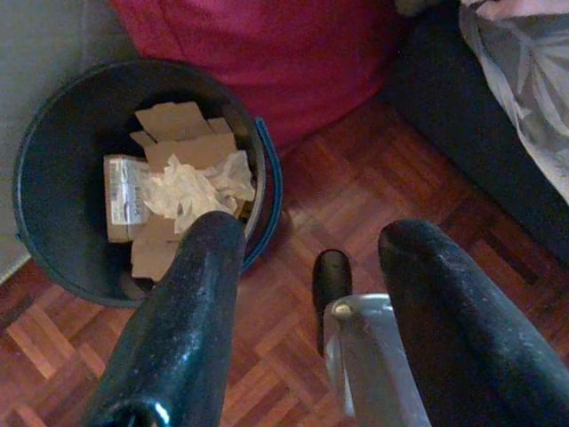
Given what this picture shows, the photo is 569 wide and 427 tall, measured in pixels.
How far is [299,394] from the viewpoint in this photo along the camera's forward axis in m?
0.631

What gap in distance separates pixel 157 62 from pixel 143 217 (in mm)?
243

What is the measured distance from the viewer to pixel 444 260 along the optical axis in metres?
0.074

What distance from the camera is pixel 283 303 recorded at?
65.1 centimetres

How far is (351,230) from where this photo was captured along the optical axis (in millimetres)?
662

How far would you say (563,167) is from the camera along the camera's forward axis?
44.1cm

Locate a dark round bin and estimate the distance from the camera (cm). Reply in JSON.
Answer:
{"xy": [44, 240], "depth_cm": 42.3}

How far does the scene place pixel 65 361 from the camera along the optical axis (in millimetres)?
667

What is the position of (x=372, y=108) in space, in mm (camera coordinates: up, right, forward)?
(206, 172, 686)

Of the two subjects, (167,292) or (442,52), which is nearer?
(167,292)

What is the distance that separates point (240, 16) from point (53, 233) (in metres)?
0.339

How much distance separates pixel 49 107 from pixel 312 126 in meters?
0.394

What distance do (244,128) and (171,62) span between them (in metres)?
0.109

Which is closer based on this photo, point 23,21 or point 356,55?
point 23,21

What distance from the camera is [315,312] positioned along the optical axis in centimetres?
64.7

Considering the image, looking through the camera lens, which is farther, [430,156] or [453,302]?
[430,156]

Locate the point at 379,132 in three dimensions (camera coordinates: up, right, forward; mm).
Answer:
(158, 184, 682)

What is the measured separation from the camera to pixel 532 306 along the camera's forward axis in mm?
628
